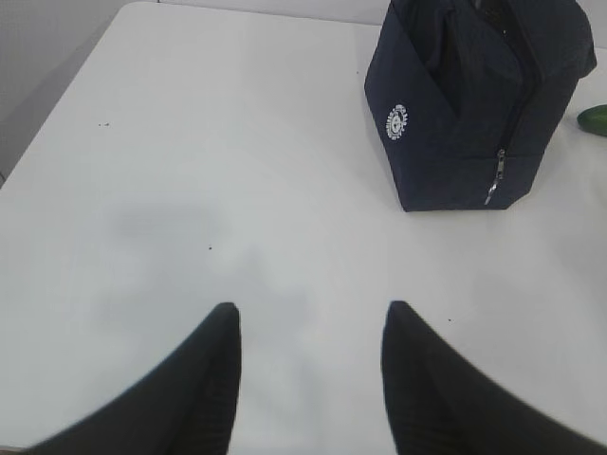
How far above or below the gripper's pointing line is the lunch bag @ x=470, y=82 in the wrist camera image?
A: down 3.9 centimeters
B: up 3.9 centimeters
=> B: up 3.9 centimeters
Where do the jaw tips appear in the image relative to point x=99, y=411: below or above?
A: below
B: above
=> B: above
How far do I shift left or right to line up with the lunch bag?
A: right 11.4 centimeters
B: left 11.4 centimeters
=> A: right 11.4 centimeters
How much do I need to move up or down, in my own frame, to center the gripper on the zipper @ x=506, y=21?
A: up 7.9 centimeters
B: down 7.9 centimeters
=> A: up 7.9 centimeters
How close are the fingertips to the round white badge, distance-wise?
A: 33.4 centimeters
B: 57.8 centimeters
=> A: 33.4 centimeters
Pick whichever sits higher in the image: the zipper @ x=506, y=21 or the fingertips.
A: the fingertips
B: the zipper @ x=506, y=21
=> B: the zipper @ x=506, y=21
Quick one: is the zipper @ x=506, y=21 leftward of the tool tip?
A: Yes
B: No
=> B: No
